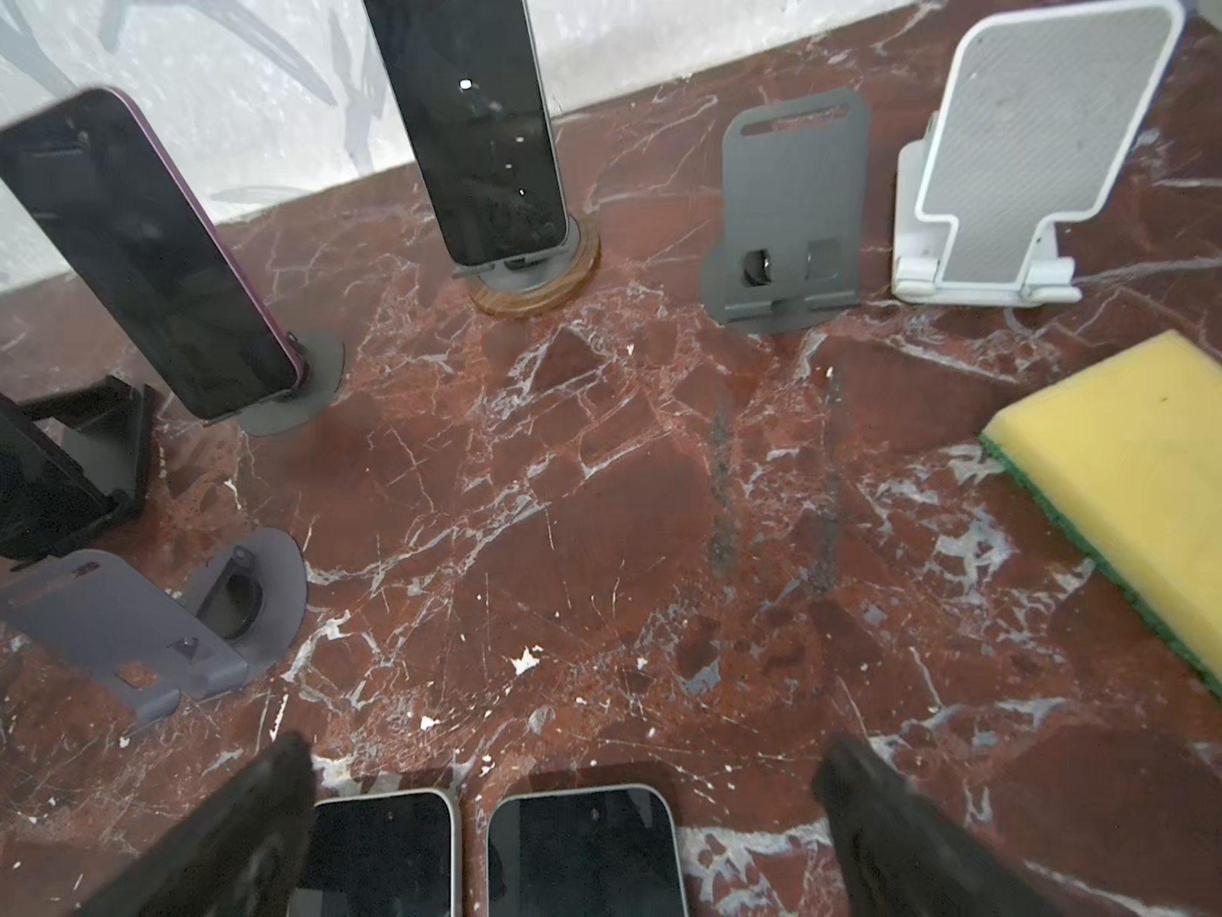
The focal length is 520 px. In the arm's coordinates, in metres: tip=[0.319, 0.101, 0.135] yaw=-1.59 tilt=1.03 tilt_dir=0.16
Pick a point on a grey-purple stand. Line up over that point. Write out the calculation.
Grey-purple stand: pixel (82, 603)
Going straight down, the gripper lands at: (648, 775)
Offset right in the image: about -0.208 m
Offset up in the image: about 0.056 m
Image right, in the arm's axes = (cos(yaw), sin(yaw)) = (cos(-1.59), sin(-1.59)) = (-0.019, -1.000)
Image up, in the arm's axes = (-sin(yaw), cos(yaw)) = (1.000, -0.019)
Move = offset right * image right + offset up * image up = -0.208 * (-0.019, -1.000) + 0.056 * (1.000, -0.019) = (0.060, 0.207) m
Target = tip + move = (0.319, 0.101) + (0.060, 0.207) = (0.379, 0.308) m
Length of the move = sqrt(0.060^2 + 0.207^2) = 0.216 m
Lined up before the move (within 0.02 m)? 0.216 >= 0.02, so no
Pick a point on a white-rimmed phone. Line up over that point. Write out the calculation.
White-rimmed phone: pixel (580, 848)
Going straight down, the gripper lands at: (648, 775)
Offset right in the image: about -0.026 m
Offset up in the image: about -0.021 m
Image right, in the arm's axes = (cos(yaw), sin(yaw)) = (cos(-1.59), sin(-1.59)) = (-0.019, -1.000)
Image up, in the arm's axes = (-sin(yaw), cos(yaw)) = (1.000, -0.019)
Move = offset right * image right + offset up * image up = -0.026 * (-0.019, -1.000) + (-0.021) * (1.000, -0.019) = (-0.021, 0.026) m
Target = tip + move = (0.319, 0.101) + (-0.021, 0.026) = (0.298, 0.127) m
Length of the move = sqrt((-0.021)^2 + 0.026^2) = 0.033 m
Lined up before the move (within 0.02 m)? 0.033 >= 0.02, so no
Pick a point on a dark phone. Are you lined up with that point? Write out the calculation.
Dark phone: pixel (82, 163)
Going straight down, the gripper lands at: (648, 775)
Offset right in the image: about -0.218 m
Offset up in the image: about 0.229 m
Image right, in the arm's axes = (cos(yaw), sin(yaw)) = (cos(-1.59), sin(-1.59)) = (-0.019, -1.000)
Image up, in the arm's axes = (-sin(yaw), cos(yaw)) = (1.000, -0.019)
Move = offset right * image right + offset up * image up = -0.218 * (-0.019, -1.000) + 0.229 * (1.000, -0.019) = (0.233, 0.214) m
Target = tip + move = (0.319, 0.101) + (0.233, 0.214) = (0.552, 0.315) m
Length of the move = sqrt(0.233^2 + 0.214^2) = 0.316 m
Lined up (within 0.02 m)? 0.316 >= 0.02, so no
